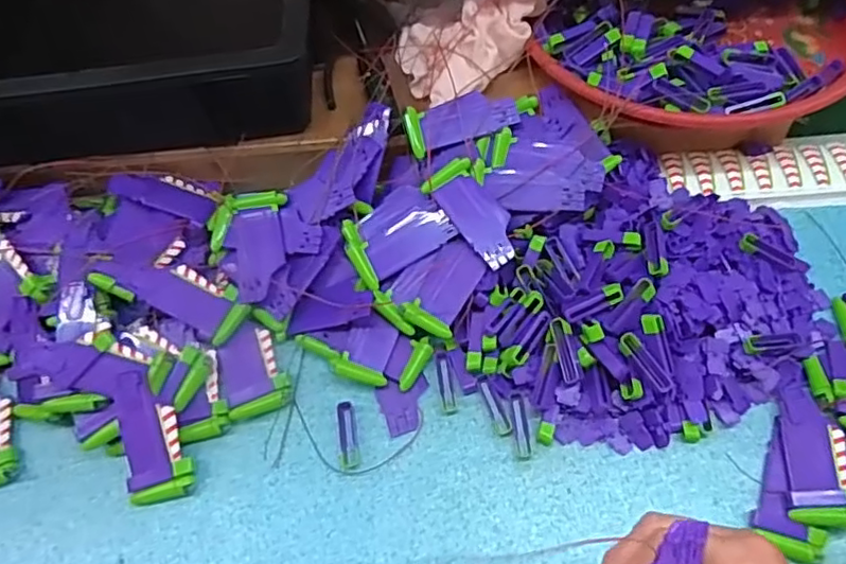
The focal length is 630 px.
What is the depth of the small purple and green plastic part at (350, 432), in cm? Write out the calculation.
Edges: (343, 401), (351, 471)
True size: about 5.0 cm
Size in the image = sqrt((351 - 343)^2 + (471 - 401)^2) = 70 px
Depth = focal length * true size / size in the image = 630 * 5.0 / 70 = 45.0 cm
